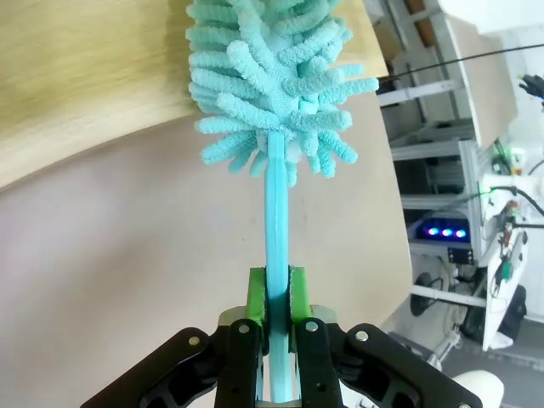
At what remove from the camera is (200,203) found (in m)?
0.328

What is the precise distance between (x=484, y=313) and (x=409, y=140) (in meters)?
1.250

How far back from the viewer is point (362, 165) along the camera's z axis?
0.471 m

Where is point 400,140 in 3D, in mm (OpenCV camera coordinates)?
(855, -455, 1908)

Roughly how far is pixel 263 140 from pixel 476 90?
53.10 inches

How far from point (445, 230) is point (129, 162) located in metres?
2.086

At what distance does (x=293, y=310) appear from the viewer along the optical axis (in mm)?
120

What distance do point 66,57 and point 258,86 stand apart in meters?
0.098

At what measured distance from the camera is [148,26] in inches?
5.32

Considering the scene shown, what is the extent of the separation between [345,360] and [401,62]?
246.9 cm

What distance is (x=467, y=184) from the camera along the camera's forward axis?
47.53 inches

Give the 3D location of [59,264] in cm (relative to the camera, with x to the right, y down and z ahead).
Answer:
(-20.5, 5.4, 24.5)

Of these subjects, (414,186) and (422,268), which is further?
(422,268)

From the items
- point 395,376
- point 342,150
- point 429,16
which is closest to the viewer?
point 395,376

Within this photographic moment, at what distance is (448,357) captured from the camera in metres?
2.743

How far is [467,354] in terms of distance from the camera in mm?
2616

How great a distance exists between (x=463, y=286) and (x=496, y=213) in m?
1.241

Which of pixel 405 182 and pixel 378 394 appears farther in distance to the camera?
pixel 405 182

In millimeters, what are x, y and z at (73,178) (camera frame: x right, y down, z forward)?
(-190, -29, 251)

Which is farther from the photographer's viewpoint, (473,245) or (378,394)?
(473,245)

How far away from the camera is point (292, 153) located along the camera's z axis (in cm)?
13.5

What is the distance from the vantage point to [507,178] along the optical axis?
3.666 feet

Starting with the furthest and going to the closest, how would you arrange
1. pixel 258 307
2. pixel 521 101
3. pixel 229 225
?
pixel 521 101 > pixel 229 225 > pixel 258 307
